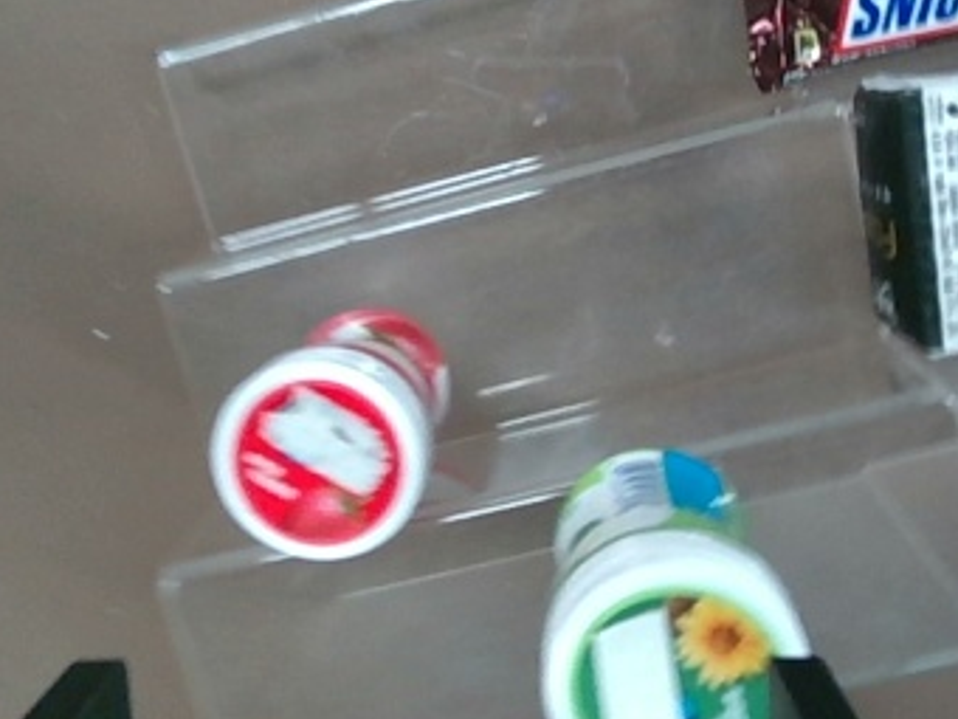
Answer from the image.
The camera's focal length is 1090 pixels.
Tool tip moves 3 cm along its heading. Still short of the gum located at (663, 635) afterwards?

Yes.

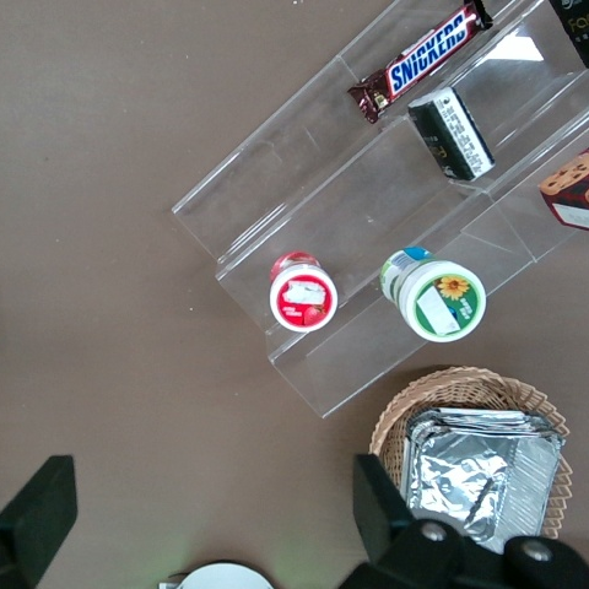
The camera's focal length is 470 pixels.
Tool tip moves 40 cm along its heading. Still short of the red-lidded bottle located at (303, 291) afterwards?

No.

